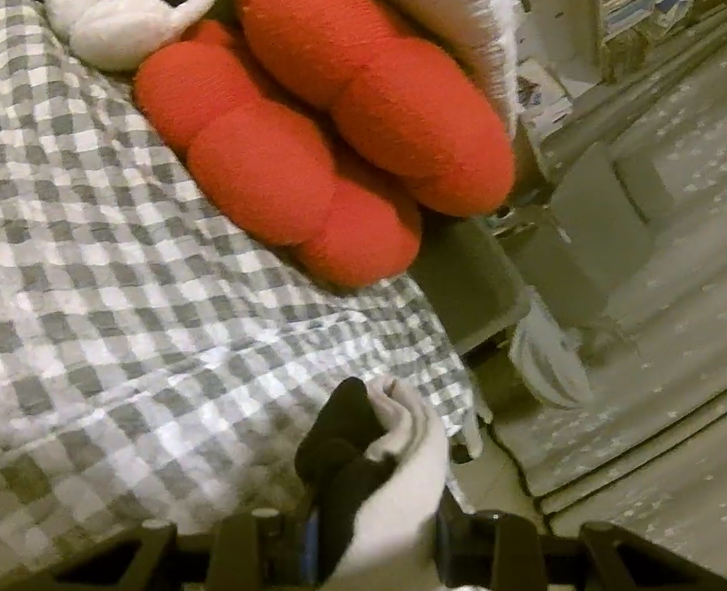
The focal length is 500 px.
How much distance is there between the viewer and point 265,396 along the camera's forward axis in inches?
11.11

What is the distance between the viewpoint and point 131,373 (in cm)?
22.9

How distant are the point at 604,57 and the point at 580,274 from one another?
2.758 ft

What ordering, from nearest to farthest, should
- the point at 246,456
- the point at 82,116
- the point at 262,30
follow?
the point at 246,456
the point at 82,116
the point at 262,30

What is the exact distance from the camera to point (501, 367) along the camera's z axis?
1710 millimetres

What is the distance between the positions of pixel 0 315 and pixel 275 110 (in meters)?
0.276

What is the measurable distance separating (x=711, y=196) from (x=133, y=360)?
189.8 centimetres

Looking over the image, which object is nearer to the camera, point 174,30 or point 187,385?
point 187,385

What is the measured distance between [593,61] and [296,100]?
169.7 cm

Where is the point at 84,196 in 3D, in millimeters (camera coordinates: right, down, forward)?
(-176, -69, 282)

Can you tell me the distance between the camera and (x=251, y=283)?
383mm

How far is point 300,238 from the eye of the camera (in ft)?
1.340

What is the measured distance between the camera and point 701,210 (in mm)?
1497

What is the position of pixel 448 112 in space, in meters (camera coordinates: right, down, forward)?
(0.067, -0.151, 0.388)

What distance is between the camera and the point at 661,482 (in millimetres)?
1471

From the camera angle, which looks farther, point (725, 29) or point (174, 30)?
point (725, 29)

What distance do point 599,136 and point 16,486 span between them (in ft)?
6.268

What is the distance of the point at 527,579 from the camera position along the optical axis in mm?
67

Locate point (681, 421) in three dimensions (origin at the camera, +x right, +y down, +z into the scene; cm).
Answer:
(111.9, 40.4, 146.9)

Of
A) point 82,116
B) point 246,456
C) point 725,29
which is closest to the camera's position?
point 246,456

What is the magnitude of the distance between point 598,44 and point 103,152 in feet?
5.704

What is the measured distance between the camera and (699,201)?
1.502 meters
